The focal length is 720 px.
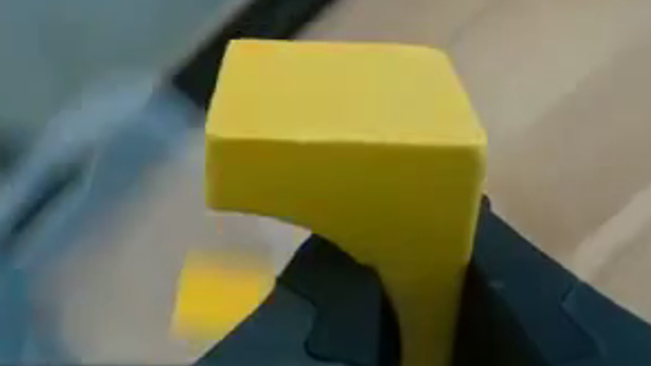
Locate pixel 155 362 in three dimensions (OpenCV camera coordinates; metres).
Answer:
(-0.073, 0.076, 0.317)

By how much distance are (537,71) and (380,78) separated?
0.695 feet

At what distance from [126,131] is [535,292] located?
0.727 feet

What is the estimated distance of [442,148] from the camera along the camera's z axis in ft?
0.256

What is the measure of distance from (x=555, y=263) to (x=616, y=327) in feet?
0.048

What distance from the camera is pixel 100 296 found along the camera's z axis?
32.8cm

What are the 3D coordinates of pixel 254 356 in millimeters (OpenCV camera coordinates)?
(-6, 15, 63)

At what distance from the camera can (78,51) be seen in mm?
1352

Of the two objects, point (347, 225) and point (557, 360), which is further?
point (347, 225)

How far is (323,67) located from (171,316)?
0.245 m

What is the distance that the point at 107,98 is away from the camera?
0.839 ft

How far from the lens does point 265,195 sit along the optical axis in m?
0.081

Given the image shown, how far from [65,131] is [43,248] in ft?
0.236

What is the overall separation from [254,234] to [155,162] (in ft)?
0.180

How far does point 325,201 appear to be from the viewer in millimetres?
81

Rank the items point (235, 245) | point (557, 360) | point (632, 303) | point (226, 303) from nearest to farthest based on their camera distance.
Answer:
point (557, 360)
point (632, 303)
point (226, 303)
point (235, 245)

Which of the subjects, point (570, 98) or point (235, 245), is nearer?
point (570, 98)

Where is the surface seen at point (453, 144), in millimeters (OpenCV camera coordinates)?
(14, -4, 78)

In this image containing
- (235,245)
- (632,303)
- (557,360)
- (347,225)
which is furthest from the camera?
(235,245)

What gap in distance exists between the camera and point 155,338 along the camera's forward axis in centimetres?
31.8

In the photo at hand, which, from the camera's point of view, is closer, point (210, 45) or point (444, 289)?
point (444, 289)

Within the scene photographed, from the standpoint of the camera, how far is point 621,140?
0.273 m

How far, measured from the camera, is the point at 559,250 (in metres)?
0.274
